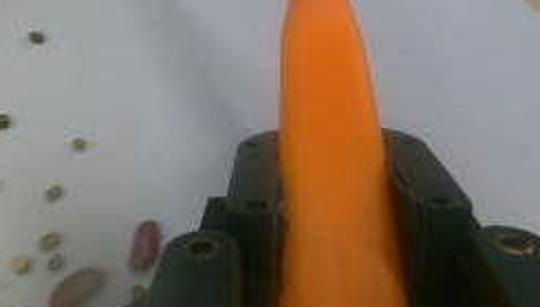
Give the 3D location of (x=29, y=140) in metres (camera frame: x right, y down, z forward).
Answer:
(-0.080, -0.004, 0.161)

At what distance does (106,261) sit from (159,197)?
2.6 cm

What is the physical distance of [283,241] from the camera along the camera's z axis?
0.078 meters

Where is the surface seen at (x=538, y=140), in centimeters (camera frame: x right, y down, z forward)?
(12.1, -0.6, 21.0)

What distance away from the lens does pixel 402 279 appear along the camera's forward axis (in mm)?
76

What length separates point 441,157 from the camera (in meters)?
0.193

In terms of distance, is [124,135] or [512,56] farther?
[512,56]

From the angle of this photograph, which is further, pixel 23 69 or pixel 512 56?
pixel 512 56

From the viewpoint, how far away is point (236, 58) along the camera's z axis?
203mm

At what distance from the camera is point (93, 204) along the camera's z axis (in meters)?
0.152

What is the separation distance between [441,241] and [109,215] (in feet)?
0.358

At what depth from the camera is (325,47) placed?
0.093 metres

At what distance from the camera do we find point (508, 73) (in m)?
0.234

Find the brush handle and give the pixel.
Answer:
(336, 210)

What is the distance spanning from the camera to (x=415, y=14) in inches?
9.78

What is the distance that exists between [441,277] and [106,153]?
0.402 ft

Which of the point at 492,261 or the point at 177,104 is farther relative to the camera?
the point at 177,104

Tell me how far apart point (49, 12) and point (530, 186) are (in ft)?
0.687
